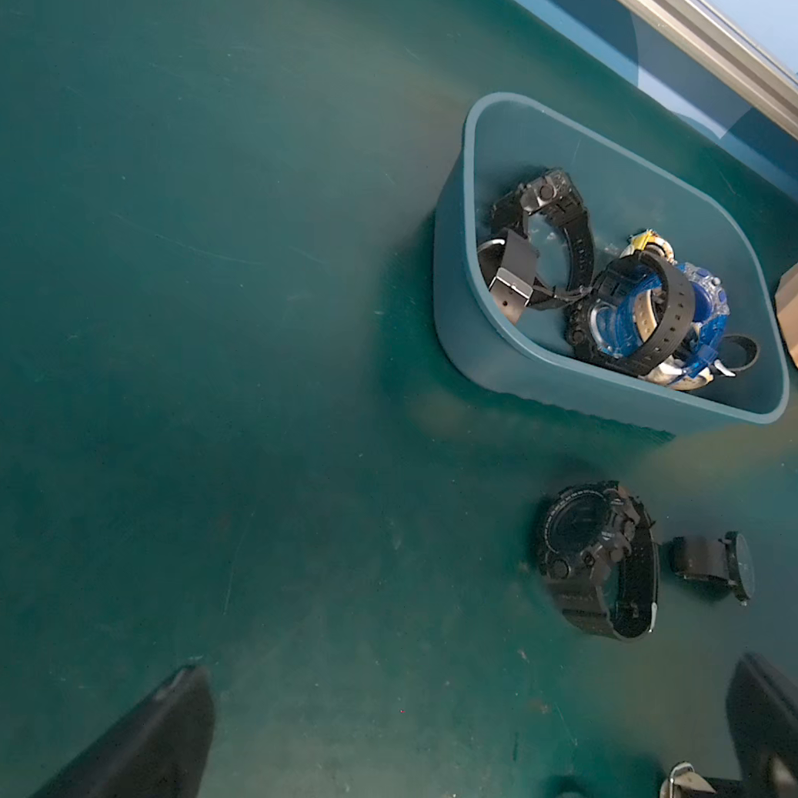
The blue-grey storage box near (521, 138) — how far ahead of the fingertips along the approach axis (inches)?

Approximately 10.4 inches

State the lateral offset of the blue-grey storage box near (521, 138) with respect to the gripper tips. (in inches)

1.2 inches to the right

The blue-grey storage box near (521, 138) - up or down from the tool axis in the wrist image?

Up

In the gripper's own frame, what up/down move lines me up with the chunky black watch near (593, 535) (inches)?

3.6 inches down

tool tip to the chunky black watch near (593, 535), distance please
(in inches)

Approximately 6.3 inches

